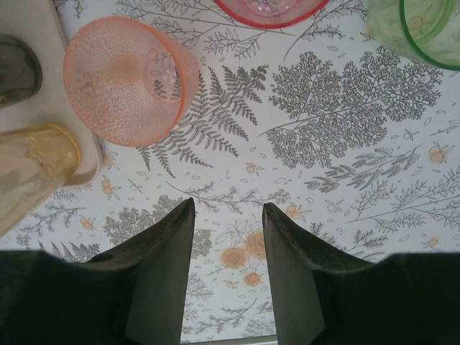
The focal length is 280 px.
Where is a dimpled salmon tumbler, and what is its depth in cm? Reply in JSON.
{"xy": [131, 77], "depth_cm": 25.4}
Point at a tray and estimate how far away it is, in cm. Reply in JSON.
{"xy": [31, 21], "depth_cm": 25.1}
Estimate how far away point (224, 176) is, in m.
0.295
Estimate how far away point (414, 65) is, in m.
0.236
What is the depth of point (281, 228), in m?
0.104
